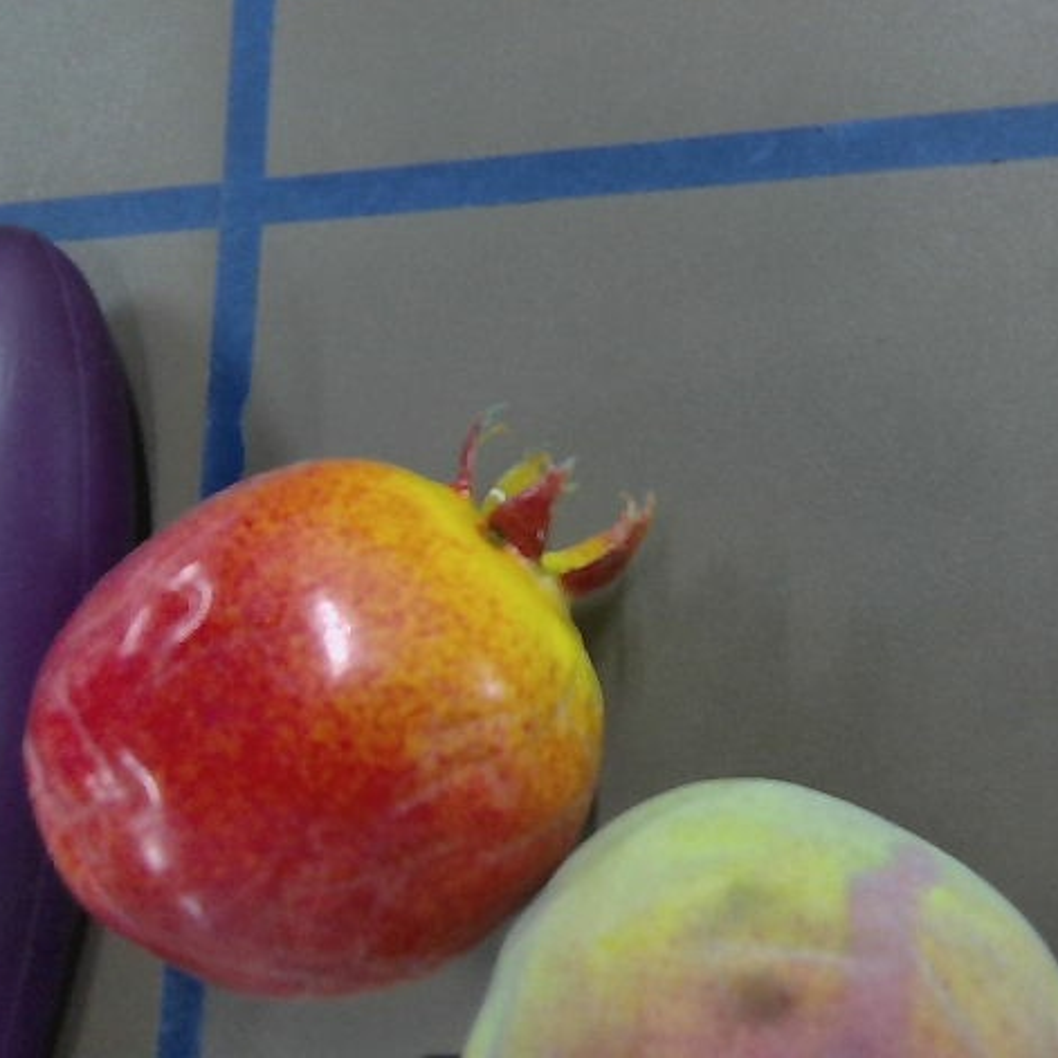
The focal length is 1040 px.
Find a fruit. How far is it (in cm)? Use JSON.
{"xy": [315, 719], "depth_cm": 12.3}
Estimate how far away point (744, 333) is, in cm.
18.9
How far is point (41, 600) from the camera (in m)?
0.180
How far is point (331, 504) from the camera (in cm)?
13.5
